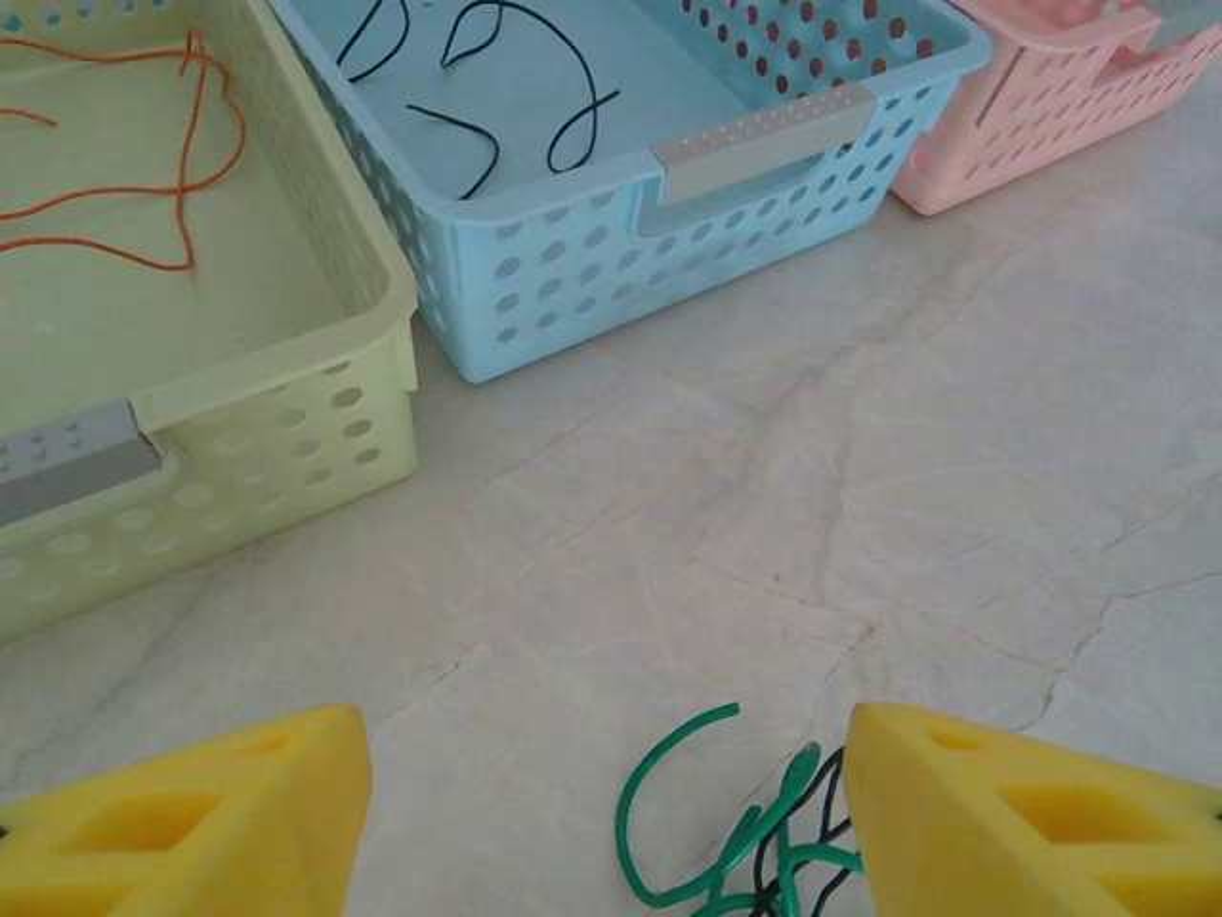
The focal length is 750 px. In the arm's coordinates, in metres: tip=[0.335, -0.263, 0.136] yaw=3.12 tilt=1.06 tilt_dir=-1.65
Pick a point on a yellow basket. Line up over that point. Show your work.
Yellow basket: pixel (193, 411)
Going straight down, the gripper lands at: (560, 859)
Offset right in the image ≈ -0.081 m
Offset up in the image ≈ 0.072 m
Image right, in the arm's axes = (cos(yaw), sin(yaw)) = (cos(3.12), sin(3.12)) = (-1.000, 0.022)
Image up, in the arm's axes = (-sin(yaw), cos(yaw)) = (-0.022, -1.000)
Move = offset right × image right + offset up × image up = -0.081 × (-1.000, 0.022) + 0.072 × (-0.022, -1.000) = (0.079, -0.074) m
Goal = tip + move = (0.335, -0.263) + (0.079, -0.074) = (0.414, -0.337) m
Length of the move = √(0.079² + (-0.074)²) = 0.108 m
Lined up already (within 0.02 m)? 0.108 ≥ 0.02, so no
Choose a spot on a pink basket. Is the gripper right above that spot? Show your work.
Pink basket: pixel (1083, 67)
Going straight down, the gripper lands at: (560, 859)
Offset right in the image ≈ 0.189 m
Offset up in the image ≈ 0.258 m
Image right, in the arm's axes = (cos(yaw), sin(yaw)) = (cos(3.12), sin(3.12)) = (-1.000, 0.022)
Image up, in the arm's axes = (-sin(yaw), cos(yaw)) = (-0.022, -1.000)
Move = offset right × image right + offset up × image up = 0.189 × (-1.000, 0.022) + 0.258 × (-0.022, -1.000) = (-0.195, -0.254) m
Goal = tip + move = (0.335, -0.263) + (-0.195, -0.254) = (0.140, -0.517) m
Length of the move = √((-0.195)² + (-0.254)²) = 0.320 m
Lined up (within 0.02 m)? 0.320 ≥ 0.02, so no
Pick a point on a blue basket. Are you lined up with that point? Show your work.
Blue basket: pixel (766, 123)
Going straight down, the gripper lands at: (560, 859)
Offset right in the image ≈ 0.050 m
Offset up in the image ≈ 0.177 m
Image right, in the arm's axes = (cos(yaw), sin(yaw)) = (cos(3.12), sin(3.12)) = (-1.000, 0.022)
Image up, in the arm's axes = (-sin(yaw), cos(yaw)) = (-0.022, -1.000)
Move = offset right × image right + offset up × image up = 0.050 × (-1.000, 0.022) + 0.177 × (-0.022, -1.000) = (-0.054, -0.176) m
Goal = tip + move = (0.335, -0.263) + (-0.054, -0.176) = (0.281, -0.439) m
Length of the move = √((-0.054)² + (-0.176)²) = 0.184 m
Lined up (within 0.02 m)? 0.184 ≥ 0.02, so no
